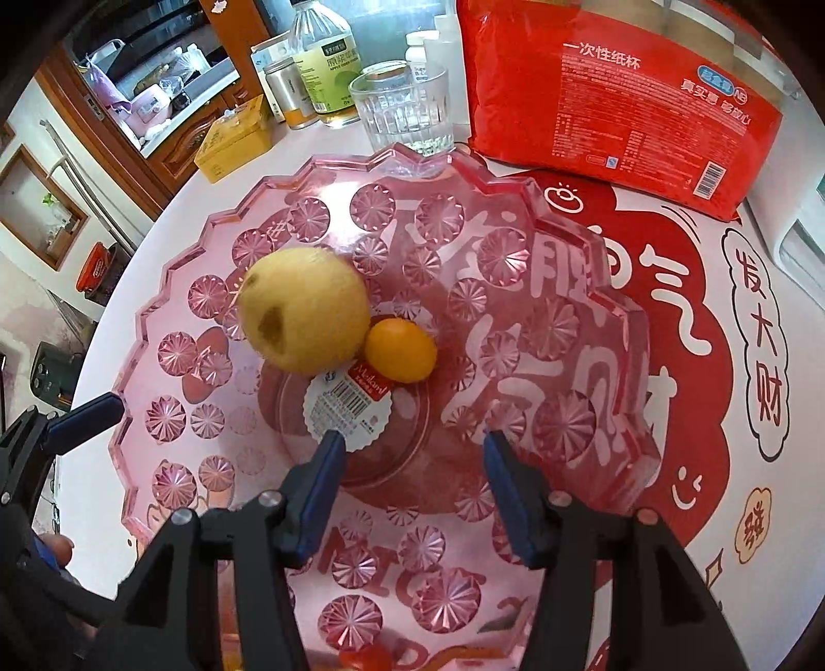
Please state which is bigger in real life, the small orange @ (399, 350) or the yellow pear @ (302, 304). the yellow pear
Which 3D move takes the yellow pear @ (302, 304) to the small orange @ (399, 350), stated as camera left/right, up/down and forward/back distances? No need to be exact. right: 4 cm; down: 2 cm; forward: 2 cm
